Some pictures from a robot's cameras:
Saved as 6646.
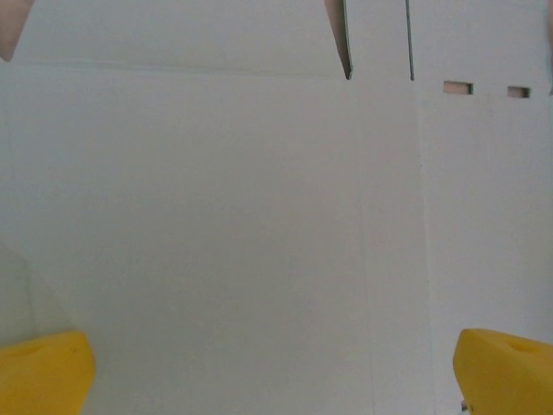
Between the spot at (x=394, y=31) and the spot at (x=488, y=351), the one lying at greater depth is the spot at (x=394, y=31).
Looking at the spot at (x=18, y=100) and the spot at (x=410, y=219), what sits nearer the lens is the spot at (x=18, y=100).
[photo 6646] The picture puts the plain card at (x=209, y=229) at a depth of 4 inches.
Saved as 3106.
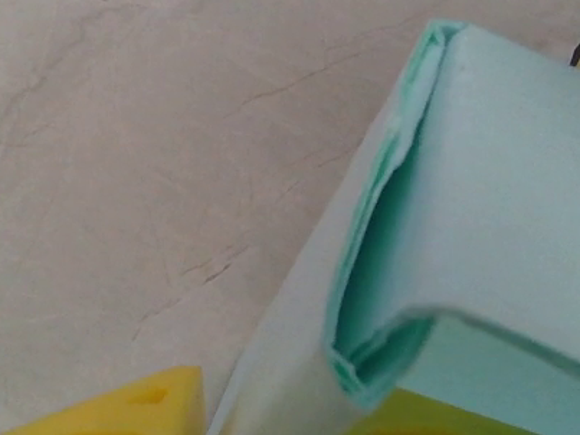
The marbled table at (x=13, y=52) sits 7 inches from the camera.
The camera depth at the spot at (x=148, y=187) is 6 inches.
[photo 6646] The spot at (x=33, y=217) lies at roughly 4 inches from the camera.
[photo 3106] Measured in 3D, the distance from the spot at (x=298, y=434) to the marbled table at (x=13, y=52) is 6 inches.
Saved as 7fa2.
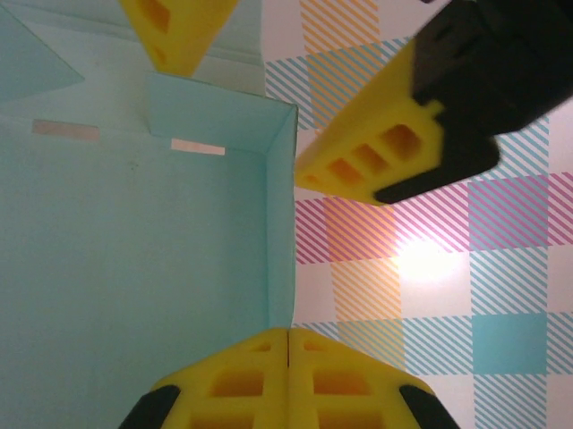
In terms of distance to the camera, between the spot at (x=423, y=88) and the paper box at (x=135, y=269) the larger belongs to the paper box at (x=135, y=269).
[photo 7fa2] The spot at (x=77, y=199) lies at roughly 7 inches from the camera.
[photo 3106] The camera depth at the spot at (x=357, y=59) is 8 inches.
